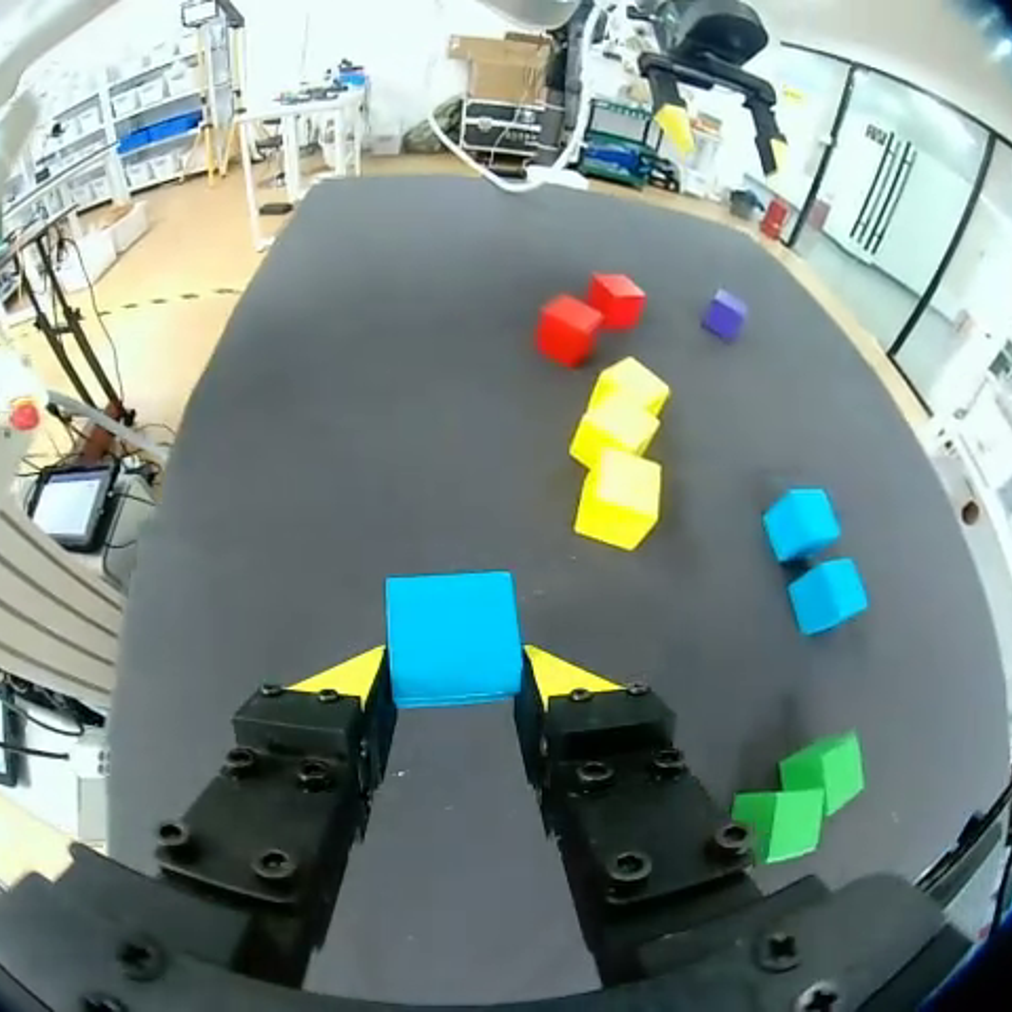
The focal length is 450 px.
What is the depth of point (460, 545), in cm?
19.3
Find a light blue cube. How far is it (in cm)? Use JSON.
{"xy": [802, 526], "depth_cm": 18.5}
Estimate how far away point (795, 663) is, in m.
0.17
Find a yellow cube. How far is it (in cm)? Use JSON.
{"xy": [618, 500], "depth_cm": 17.7}
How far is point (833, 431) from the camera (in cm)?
27.6
